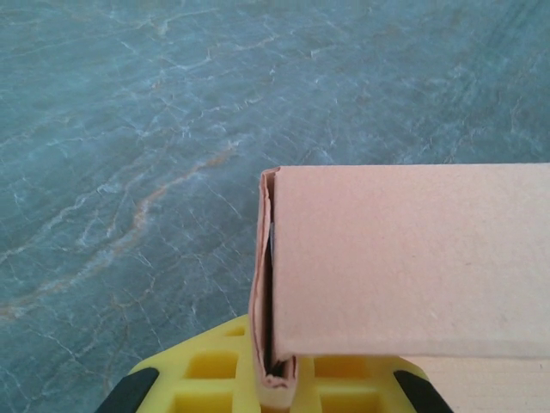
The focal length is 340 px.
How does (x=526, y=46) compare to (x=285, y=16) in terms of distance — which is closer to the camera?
(x=285, y=16)

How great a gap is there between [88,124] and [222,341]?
0.207 meters

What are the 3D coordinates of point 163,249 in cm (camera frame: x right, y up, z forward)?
(-5.7, -2.2, 18.1)

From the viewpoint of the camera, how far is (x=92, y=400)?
5.44 inches

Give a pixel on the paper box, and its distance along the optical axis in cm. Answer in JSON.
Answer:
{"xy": [404, 258], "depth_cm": 5.5}

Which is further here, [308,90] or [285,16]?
[285,16]

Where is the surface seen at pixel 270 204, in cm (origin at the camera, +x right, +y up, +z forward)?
(0.0, 0.1, 6.7)

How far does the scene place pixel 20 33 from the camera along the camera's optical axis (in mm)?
275

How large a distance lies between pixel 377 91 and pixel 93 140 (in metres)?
0.224

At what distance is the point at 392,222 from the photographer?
2.33 inches

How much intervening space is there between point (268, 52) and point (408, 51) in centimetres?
14.4

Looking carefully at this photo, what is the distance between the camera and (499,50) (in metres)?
0.357

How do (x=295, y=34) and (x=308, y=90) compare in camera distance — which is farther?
(x=295, y=34)

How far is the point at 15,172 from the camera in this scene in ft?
0.647

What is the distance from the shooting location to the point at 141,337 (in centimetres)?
15.4

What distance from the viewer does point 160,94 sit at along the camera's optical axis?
0.252 metres

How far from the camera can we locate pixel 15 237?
0.174 meters
